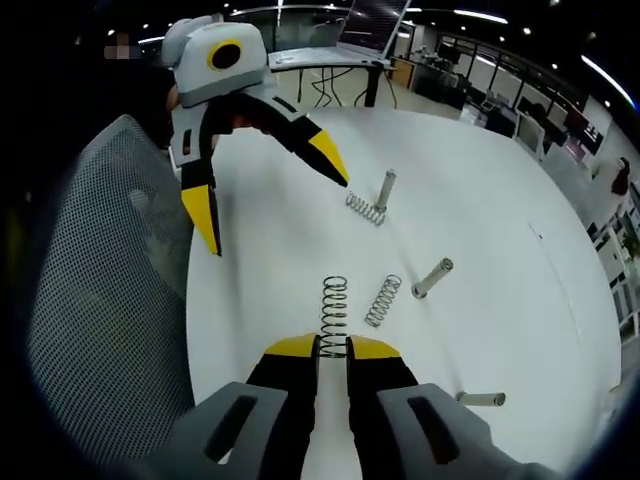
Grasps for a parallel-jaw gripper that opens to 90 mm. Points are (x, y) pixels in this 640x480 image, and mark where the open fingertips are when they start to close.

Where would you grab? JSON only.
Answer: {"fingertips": [[380, 183], [391, 201]]}

